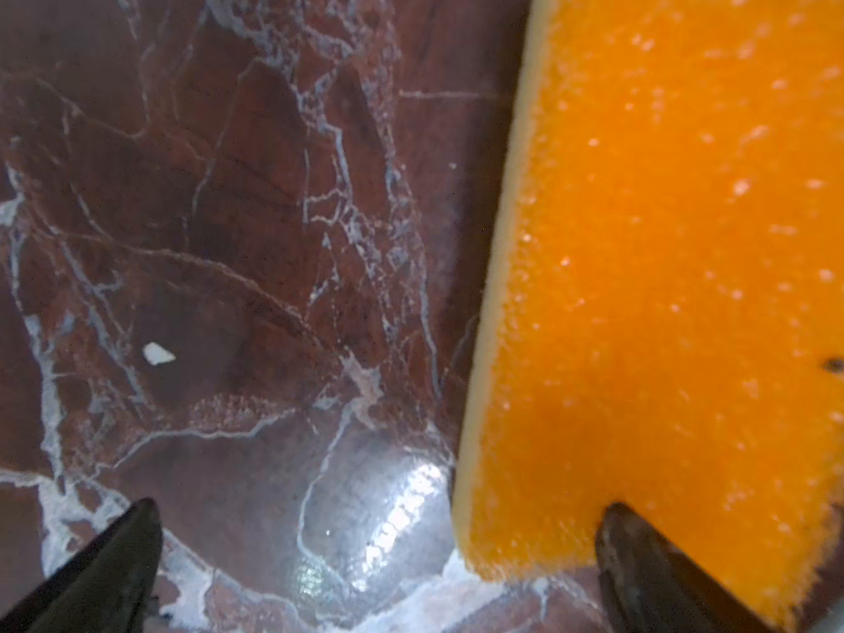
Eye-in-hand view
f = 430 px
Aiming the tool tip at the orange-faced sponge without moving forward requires 6.5 cm right and 7.3 cm up.
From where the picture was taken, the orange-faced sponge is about 7.2 cm away.
